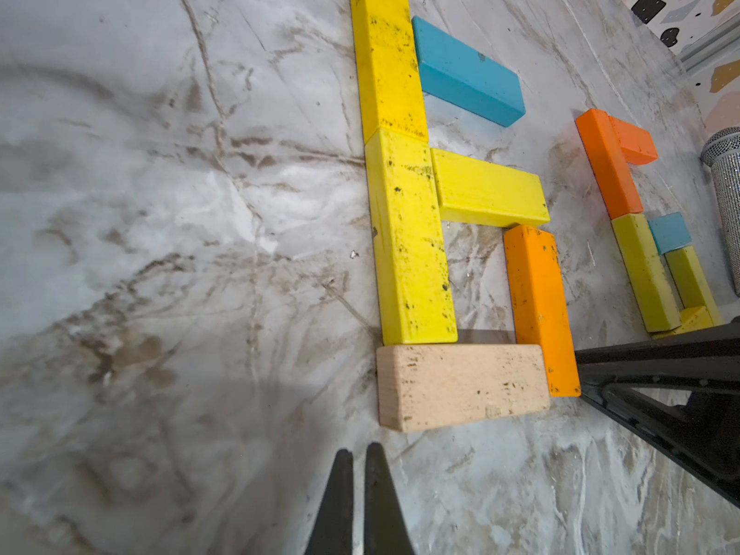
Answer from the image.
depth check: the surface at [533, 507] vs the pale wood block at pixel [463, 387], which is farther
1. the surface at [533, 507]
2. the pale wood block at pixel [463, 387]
1. the surface at [533, 507]
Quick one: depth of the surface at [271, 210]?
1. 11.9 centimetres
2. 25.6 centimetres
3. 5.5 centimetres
1. 11.9 centimetres
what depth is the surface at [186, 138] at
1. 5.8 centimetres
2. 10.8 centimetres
2. 10.8 centimetres
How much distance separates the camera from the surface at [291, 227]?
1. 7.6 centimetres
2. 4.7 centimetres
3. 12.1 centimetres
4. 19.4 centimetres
3. 12.1 centimetres
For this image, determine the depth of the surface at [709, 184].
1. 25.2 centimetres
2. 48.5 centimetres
2. 48.5 centimetres
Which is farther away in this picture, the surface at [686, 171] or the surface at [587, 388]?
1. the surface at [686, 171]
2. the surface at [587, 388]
1. the surface at [686, 171]
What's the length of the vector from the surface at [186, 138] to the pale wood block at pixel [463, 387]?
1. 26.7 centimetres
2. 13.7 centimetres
2. 13.7 centimetres
